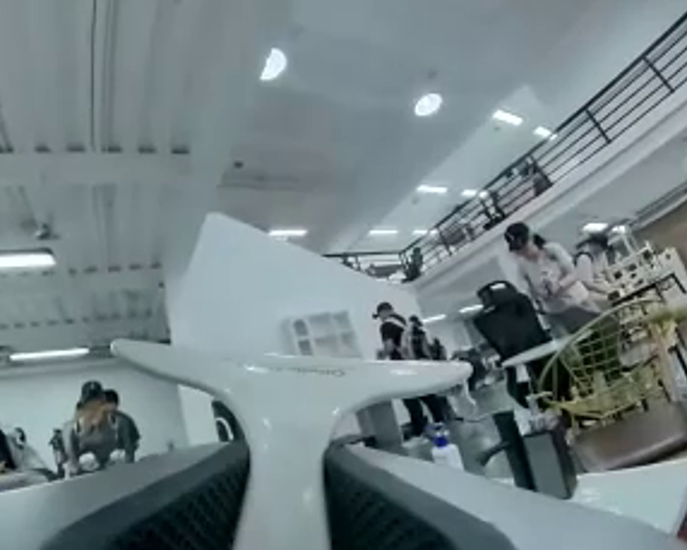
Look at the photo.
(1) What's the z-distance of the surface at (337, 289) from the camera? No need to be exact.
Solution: about 200 inches
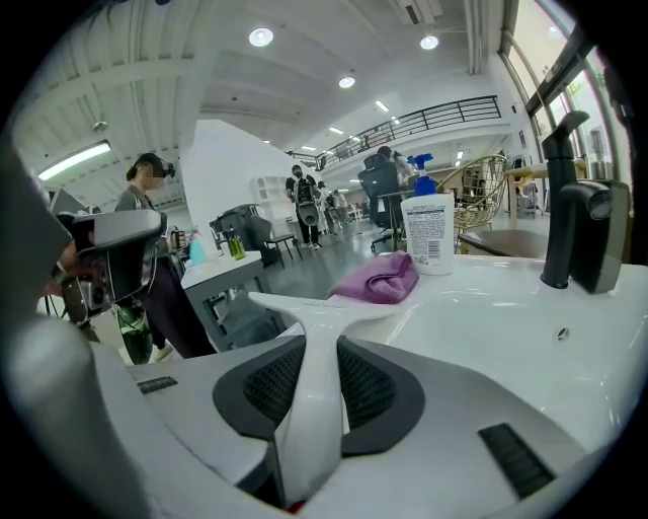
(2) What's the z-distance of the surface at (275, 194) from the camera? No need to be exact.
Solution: about 135 inches
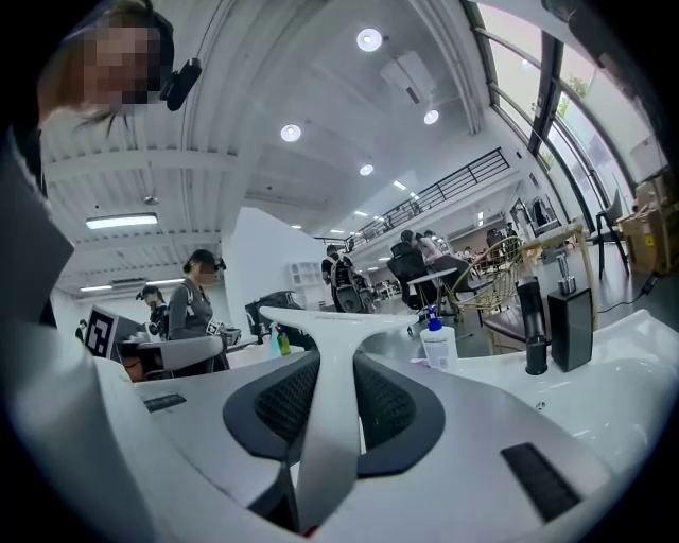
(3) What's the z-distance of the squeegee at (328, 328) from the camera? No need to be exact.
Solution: about 4 inches
